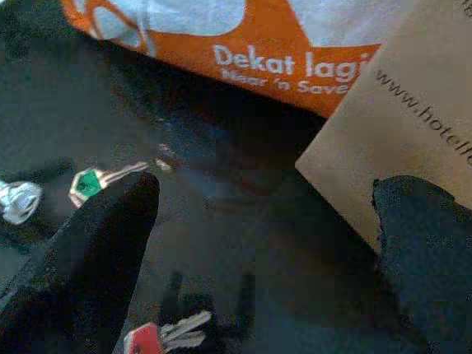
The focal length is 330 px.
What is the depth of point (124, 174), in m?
0.241
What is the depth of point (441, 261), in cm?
7.0
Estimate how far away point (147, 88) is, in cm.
27.1
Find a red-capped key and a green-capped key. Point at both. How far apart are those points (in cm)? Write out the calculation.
Red-capped key: pixel (146, 340), depth ~ 19.7 cm
Green-capped key: pixel (88, 182), depth ~ 23.1 cm
Difference across the image ~ 10.3 cm
Depth difference = 23.1 - 19.7 = 3.4 cm
Total distance = sqrt(difference across the image**2 + depth difference**2) = sqrt(10.3**2 + 3.4**2) = 10.8 cm
